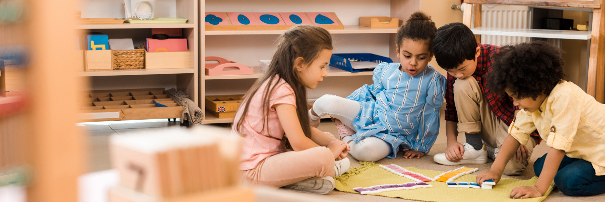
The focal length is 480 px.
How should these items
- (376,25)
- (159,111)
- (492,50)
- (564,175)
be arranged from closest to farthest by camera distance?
(564,175) < (492,50) < (159,111) < (376,25)

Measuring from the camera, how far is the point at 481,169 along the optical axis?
1.58 m

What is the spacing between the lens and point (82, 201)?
0.35 meters

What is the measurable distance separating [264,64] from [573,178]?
4.72 ft

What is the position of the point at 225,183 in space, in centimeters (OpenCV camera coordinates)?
(-4, 5, 27)

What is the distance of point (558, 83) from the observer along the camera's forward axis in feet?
3.96

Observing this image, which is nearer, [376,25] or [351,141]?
[351,141]

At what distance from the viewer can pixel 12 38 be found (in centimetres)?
22

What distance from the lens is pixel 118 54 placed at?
6.82 ft

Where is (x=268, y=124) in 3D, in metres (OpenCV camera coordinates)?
(-0.09, 0.06, 1.29)

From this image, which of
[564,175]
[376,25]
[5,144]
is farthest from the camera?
[376,25]

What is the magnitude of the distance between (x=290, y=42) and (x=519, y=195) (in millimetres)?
728

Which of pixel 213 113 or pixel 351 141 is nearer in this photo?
pixel 351 141

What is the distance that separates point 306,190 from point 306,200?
1.00 m

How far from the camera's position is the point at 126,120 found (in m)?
2.20

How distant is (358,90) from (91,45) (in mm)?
1160

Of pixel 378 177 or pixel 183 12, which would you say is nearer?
pixel 378 177

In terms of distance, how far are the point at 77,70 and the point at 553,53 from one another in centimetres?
123

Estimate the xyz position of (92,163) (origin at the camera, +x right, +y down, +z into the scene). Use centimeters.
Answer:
(-69, 20, 156)

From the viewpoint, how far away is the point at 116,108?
2.07 meters

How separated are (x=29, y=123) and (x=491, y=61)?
1560 mm

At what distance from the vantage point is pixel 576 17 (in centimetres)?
261

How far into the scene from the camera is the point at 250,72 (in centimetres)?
225
